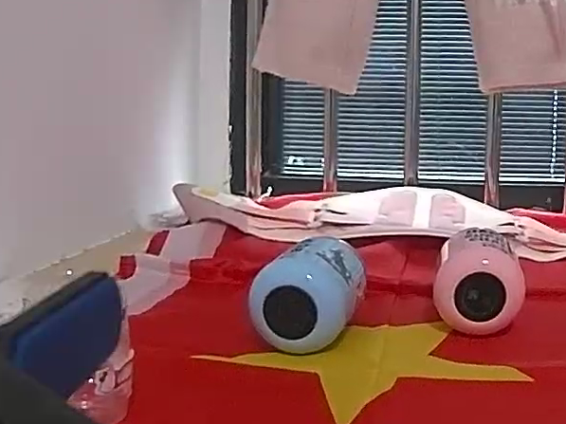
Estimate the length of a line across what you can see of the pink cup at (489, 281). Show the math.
True span ≈ 7.8 cm
Edges: (434, 281), (524, 281)
Span in pixels = 524 - 434 = 90 px
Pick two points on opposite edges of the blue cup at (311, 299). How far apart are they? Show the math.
True span ≈ 7.9 cm
Edges: (281, 255), (337, 337)
Span in pixels = √((337 - 281)² + (337 - 255)²) = 99 px
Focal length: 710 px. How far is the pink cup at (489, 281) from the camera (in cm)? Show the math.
Distance from the camera = focal length · true span / span in pixels = 710 · 7.8 / 90 = 61.5 cm
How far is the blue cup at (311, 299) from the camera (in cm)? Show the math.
Distance from the camera = focal length · true span / span in pixels = 710 · 7.9 / 99 = 56.7 cm
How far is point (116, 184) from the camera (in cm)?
95.7
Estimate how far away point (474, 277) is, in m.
0.587
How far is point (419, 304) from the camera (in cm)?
68.3
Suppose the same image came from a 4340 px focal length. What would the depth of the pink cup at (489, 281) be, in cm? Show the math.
Distance from the camera = focal length · true span / span in pixels = 4340 · 7.8 / 90 = 376.1 cm
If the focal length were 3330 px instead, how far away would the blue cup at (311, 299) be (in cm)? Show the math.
Distance from the camera = focal length · true span / span in pixels = 3330 · 7.9 / 99 = 265.7 cm
